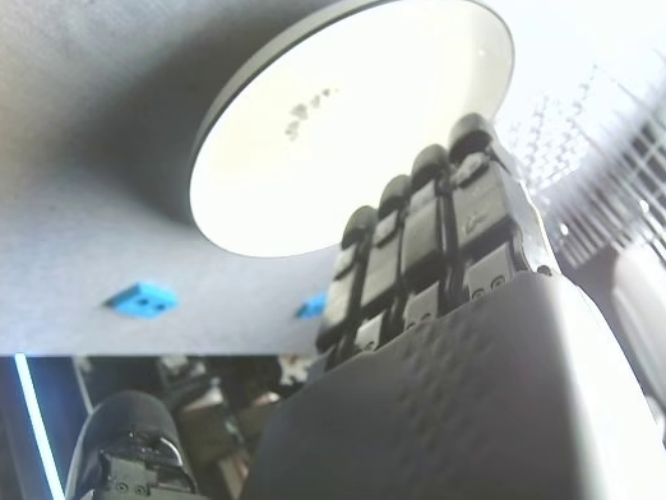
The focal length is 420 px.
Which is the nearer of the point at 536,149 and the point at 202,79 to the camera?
the point at 202,79

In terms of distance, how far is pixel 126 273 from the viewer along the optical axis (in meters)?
0.28

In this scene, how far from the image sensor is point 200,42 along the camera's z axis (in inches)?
6.57

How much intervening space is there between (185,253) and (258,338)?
26.4cm

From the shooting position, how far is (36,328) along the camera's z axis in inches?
10.99

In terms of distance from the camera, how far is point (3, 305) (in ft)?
0.80

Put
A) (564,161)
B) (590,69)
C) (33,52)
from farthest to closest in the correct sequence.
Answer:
(564,161)
(590,69)
(33,52)

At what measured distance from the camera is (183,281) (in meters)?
0.32

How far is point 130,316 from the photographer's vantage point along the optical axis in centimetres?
32.6

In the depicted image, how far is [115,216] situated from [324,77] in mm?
127

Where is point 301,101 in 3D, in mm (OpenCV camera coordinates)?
(-15, -73, 215)

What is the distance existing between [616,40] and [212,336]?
439 millimetres

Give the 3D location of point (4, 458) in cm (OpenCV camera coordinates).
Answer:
(-33.7, 21.4, 43.1)

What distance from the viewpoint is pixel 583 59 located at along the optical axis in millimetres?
311

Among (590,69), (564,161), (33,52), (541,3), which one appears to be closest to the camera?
(33,52)

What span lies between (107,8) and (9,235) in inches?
4.76

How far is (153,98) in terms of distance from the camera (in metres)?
0.18

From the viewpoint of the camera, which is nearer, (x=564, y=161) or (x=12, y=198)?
(x=12, y=198)

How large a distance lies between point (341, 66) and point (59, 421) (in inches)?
21.00

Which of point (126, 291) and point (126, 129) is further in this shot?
point (126, 291)

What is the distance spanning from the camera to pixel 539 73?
0.30 m

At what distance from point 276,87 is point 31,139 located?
3.89 inches

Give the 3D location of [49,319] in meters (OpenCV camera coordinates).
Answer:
(-0.181, 0.045, 0.276)
